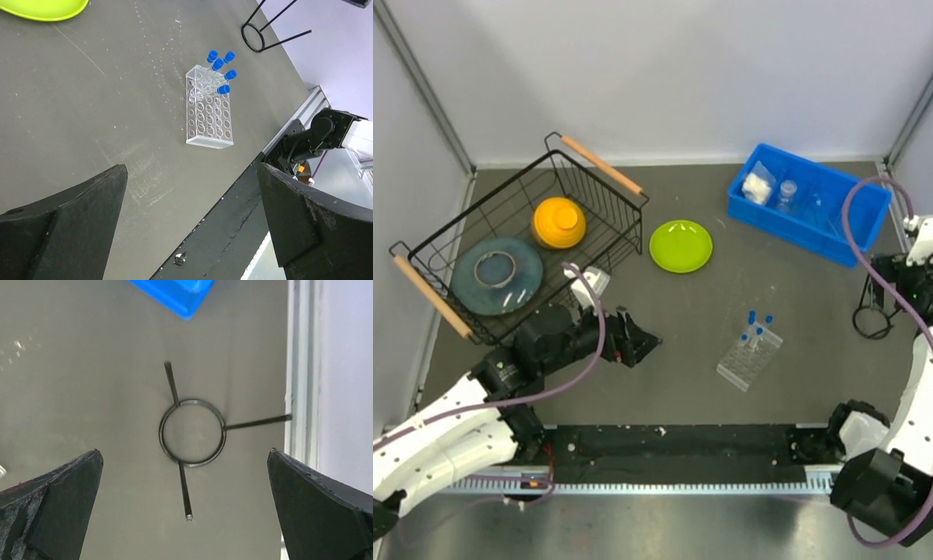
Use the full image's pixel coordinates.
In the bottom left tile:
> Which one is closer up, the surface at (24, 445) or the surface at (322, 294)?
the surface at (24, 445)
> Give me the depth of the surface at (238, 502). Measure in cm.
approximately 34.7 centimetres
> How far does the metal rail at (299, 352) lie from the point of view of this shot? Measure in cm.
approximately 36.8 centimetres
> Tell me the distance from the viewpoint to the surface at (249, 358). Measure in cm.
approximately 35.5 centimetres
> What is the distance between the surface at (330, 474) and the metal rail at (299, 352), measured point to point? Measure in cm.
approximately 16.6 centimetres
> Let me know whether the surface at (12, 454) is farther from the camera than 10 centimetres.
yes
